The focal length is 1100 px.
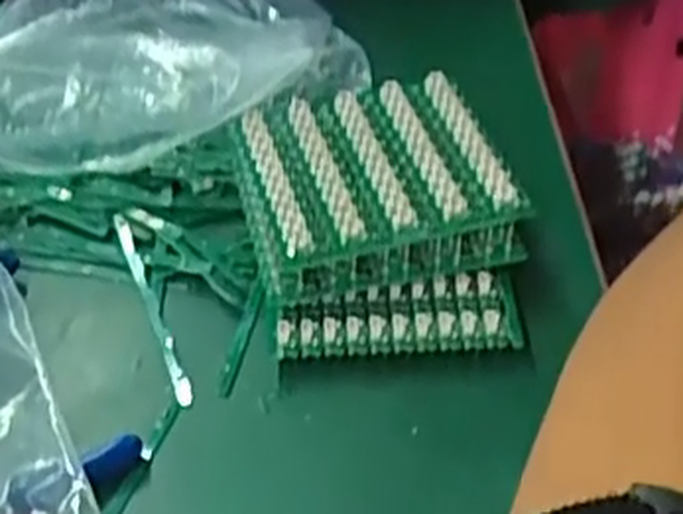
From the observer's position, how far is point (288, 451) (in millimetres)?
342

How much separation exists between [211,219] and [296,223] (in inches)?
2.46

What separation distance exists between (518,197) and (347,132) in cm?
6.9

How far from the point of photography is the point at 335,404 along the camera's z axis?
35.3 cm

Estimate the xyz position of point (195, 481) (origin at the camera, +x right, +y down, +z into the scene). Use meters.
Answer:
(-0.045, 0.069, 0.336)

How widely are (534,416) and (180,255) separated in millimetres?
139

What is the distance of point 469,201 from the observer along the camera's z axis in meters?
0.374

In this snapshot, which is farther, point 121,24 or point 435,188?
point 121,24

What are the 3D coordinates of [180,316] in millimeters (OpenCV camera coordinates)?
(-56, 21, 382)

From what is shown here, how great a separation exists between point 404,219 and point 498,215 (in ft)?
0.109

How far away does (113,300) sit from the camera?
389 millimetres

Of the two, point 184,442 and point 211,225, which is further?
point 211,225

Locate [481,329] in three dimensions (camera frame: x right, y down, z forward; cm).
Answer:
(4.5, 2.4, 35.9)

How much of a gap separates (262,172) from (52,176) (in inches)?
3.46

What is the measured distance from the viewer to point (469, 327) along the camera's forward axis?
1.178 ft

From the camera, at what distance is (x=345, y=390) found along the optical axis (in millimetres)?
356

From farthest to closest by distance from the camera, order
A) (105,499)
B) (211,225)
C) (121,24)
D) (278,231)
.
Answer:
1. (121,24)
2. (211,225)
3. (278,231)
4. (105,499)

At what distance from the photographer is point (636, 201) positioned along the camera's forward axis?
37.19 inches

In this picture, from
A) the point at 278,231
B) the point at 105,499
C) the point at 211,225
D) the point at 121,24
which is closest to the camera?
the point at 105,499

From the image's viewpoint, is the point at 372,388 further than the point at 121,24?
No

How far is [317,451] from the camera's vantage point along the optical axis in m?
0.341

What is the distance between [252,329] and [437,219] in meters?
0.073

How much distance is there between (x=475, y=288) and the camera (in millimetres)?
371
